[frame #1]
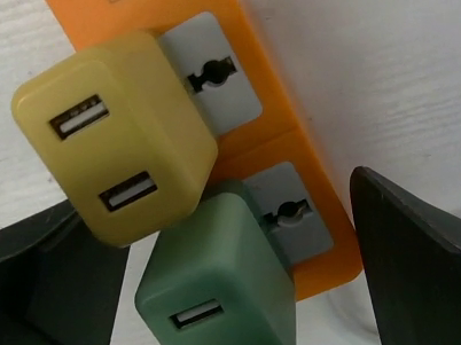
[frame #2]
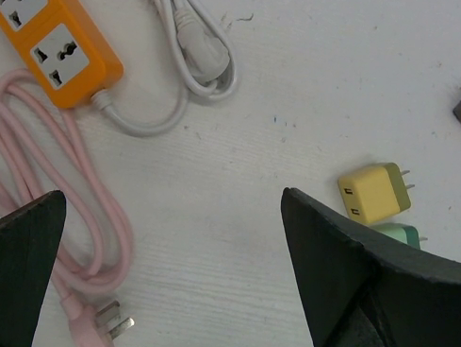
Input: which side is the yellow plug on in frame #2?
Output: right
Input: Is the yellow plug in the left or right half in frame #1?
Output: left
